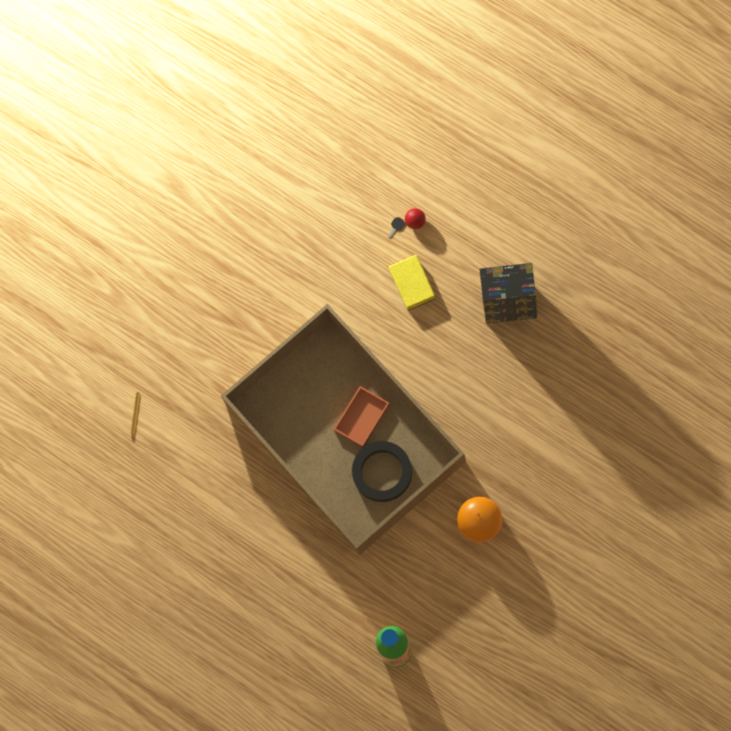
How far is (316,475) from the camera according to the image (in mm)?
5156

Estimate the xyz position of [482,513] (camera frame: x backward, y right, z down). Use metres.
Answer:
(-5.043, 0.211, 0.266)

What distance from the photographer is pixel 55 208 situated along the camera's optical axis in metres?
5.320

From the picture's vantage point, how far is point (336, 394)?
5190 mm

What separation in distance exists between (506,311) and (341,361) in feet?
1.065

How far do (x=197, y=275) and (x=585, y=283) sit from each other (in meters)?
0.729

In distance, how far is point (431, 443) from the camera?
5154mm

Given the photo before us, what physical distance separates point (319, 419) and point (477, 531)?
0.376 metres

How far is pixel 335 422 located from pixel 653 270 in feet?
2.151

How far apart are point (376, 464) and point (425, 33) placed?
2.765ft

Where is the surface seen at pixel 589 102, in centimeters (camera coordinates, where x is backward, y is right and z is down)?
(-528.9, 42.3, -49.6)

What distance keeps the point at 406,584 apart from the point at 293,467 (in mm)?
303

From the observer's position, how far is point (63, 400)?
522.9 centimetres

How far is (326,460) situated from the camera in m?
5.161

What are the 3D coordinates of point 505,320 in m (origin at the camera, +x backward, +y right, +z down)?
(-5.193, 0.259, -0.083)

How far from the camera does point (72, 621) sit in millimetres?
5129

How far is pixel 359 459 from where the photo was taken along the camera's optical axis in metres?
5.133

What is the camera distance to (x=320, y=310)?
16.914ft
